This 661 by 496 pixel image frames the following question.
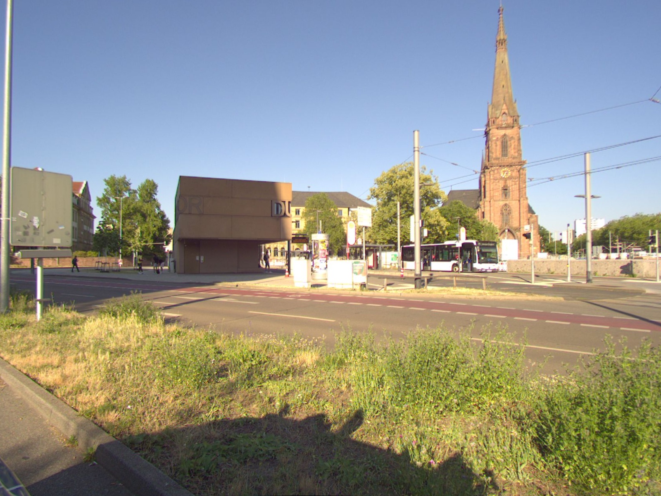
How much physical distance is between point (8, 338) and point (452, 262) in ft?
117

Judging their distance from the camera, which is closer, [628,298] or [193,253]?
[628,298]

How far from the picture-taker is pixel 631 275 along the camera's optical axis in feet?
111

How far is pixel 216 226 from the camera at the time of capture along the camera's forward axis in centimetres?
3214

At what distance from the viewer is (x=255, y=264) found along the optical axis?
3730 cm

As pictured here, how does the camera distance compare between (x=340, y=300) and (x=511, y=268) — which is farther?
(x=511, y=268)

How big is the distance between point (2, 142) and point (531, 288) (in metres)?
23.0

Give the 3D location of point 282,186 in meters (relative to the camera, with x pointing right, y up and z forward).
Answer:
(-4.07, 5.02, 34.33)

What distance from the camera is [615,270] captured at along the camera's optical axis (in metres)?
35.1

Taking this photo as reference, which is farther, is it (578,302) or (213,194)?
(213,194)

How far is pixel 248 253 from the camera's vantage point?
37.1 m

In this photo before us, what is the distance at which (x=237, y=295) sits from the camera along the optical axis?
16425 millimetres

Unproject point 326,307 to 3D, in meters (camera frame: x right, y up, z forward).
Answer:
(-0.13, -1.73, 12.39)

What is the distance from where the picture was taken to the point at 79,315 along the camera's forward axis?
34.6ft

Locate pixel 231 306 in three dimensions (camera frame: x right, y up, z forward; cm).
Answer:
(-306, -176, 1256)

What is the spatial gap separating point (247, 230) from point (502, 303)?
23.1 meters

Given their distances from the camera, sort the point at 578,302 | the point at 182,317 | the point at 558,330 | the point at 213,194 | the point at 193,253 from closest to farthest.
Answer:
the point at 558,330, the point at 182,317, the point at 578,302, the point at 213,194, the point at 193,253

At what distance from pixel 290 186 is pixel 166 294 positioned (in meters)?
19.0

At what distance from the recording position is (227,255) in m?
35.9

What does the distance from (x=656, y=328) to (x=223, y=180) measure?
28833 mm

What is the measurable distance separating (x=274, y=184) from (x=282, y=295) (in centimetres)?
1925

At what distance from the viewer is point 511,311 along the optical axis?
11.4 m

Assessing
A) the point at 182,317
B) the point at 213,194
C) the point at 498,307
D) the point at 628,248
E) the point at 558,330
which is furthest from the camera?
the point at 628,248
